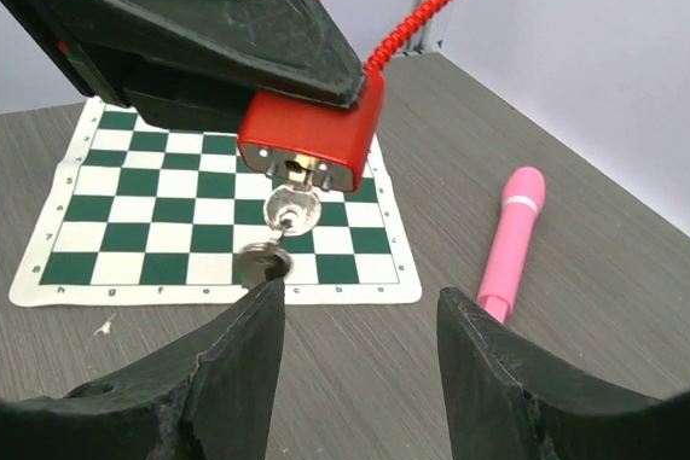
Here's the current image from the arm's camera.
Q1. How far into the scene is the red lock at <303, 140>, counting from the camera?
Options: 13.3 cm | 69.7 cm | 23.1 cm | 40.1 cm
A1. 13.3 cm

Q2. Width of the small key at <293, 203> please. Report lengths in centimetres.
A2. 1.4 cm.

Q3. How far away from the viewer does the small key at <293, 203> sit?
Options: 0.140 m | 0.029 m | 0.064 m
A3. 0.140 m

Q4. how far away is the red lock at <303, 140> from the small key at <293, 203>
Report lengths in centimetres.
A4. 1.7 cm.

